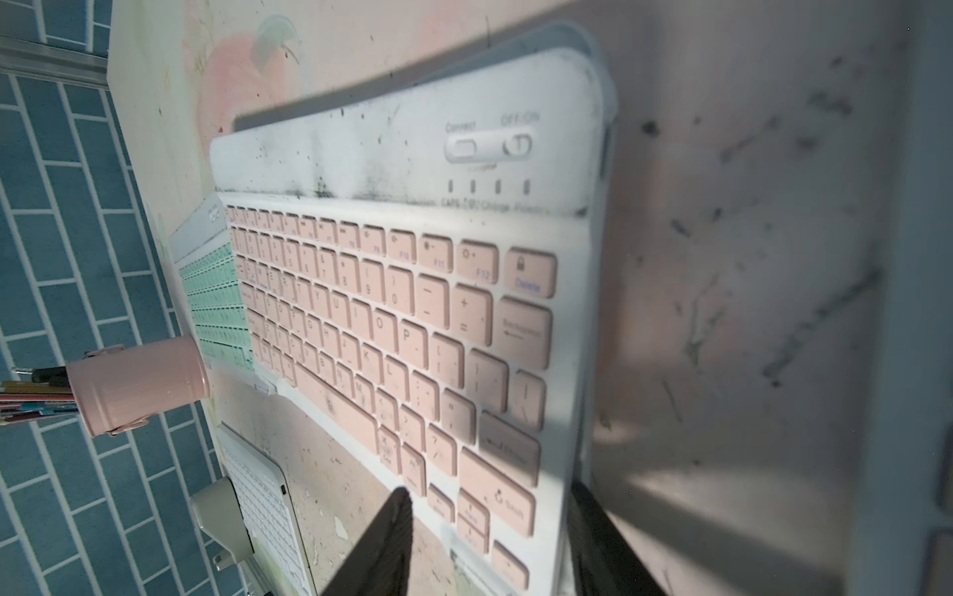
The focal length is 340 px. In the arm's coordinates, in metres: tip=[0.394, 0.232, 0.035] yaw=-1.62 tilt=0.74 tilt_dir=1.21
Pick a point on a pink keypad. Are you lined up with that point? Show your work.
Pink keypad: at (391, 319)
Going straight down, the gripper lands at: (498, 485)
Gap right in the image: about -0.048 m
Gap up in the image: about 0.039 m
Image right, in the arm's axes = (cos(yaw), sin(yaw)) = (cos(-1.62), sin(-1.62)) = (-0.049, -0.999)
Image up, in the arm's axes = (-sin(yaw), cos(yaw)) = (0.999, -0.049)
Move = gap right * image right + gap up * image up = -0.048 * (-0.049, -0.999) + 0.039 * (0.999, -0.049) = (0.041, 0.046) m
Target = tip + move = (0.394, 0.232) + (0.041, 0.046) = (0.435, 0.278) m
Distance to move = sqrt(0.041^2 + 0.046^2) = 0.062 m
Lined up (within 0.02 m)? 0.062 >= 0.02, so no
